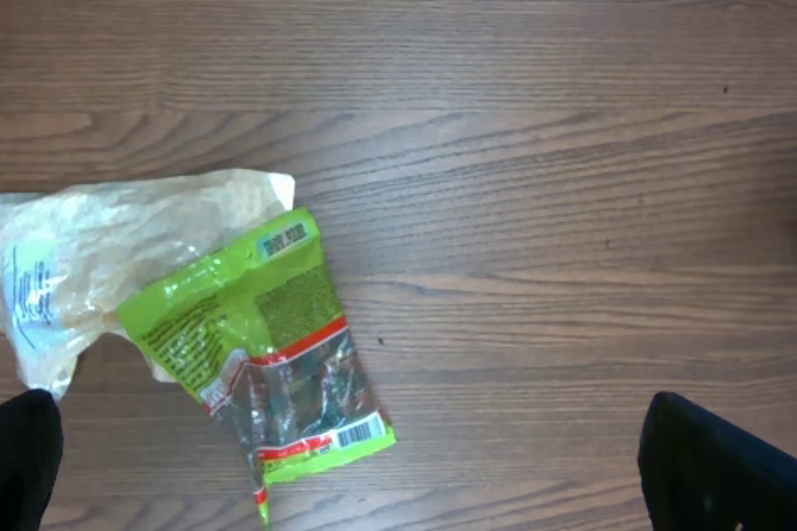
Question: i need the depth for the green packet at [236, 322]
Answer in millimeters.
Answer: 363 mm

Question: Where does the green packet at [236, 322] sit, left or right, with respect to the gripper?
Answer: left

